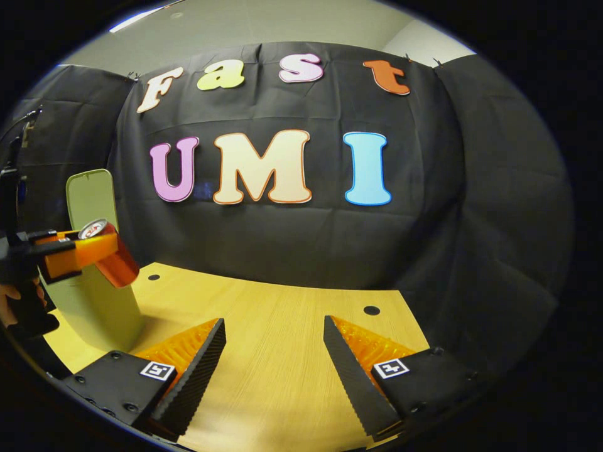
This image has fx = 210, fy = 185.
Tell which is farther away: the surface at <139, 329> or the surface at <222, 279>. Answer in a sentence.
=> I think the surface at <222, 279>.
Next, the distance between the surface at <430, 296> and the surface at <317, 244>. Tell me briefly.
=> 59.0 centimeters or so.
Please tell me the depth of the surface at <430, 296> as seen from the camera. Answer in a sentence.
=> It's 73.2 centimeters away.
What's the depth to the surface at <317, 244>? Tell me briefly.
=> Somewhere near 68.9 centimeters.
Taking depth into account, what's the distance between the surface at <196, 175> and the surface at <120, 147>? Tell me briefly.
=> ~55.0 centimeters
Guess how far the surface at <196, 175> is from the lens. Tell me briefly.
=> 67.9 centimeters or so.
